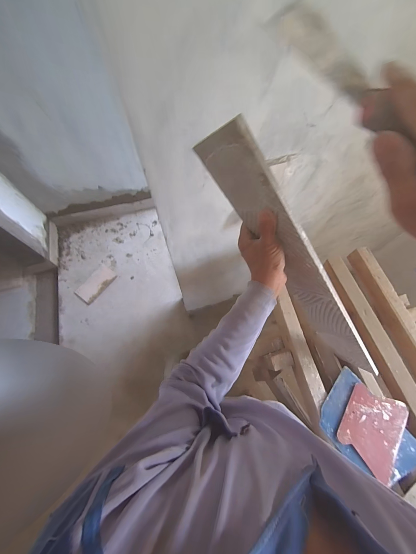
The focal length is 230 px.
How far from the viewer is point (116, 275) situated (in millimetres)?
1503

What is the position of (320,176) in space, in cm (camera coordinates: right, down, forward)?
(28.2, -25.3, 56.7)

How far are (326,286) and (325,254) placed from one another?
2.510ft

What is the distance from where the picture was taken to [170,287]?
150.6 centimetres

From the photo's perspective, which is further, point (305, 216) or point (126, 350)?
point (126, 350)

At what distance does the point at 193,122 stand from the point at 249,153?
18.3 cm

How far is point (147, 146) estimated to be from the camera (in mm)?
375

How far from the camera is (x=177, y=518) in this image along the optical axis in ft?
0.509

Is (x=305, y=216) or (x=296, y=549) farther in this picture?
(x=305, y=216)

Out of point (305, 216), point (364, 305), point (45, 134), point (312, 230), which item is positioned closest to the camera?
point (364, 305)

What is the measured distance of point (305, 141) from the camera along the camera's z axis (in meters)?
0.462

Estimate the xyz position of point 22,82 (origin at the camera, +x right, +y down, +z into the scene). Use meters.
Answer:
(-0.790, -0.827, 0.962)

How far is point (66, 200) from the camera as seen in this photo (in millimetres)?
1470

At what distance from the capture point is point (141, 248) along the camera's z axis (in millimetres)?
1603

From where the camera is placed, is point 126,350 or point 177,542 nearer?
point 177,542

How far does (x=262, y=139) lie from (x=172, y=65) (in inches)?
7.78

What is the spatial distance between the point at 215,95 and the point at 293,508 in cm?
47.8

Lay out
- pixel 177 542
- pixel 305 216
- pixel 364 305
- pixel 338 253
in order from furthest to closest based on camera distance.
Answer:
1. pixel 338 253
2. pixel 305 216
3. pixel 364 305
4. pixel 177 542

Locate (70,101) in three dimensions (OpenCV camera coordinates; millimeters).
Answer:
(-684, -874, 1124)

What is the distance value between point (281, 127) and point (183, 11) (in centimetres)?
23.6

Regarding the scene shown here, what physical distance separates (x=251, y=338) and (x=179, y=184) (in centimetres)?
33.0

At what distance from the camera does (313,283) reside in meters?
0.369

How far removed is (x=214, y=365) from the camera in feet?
1.124
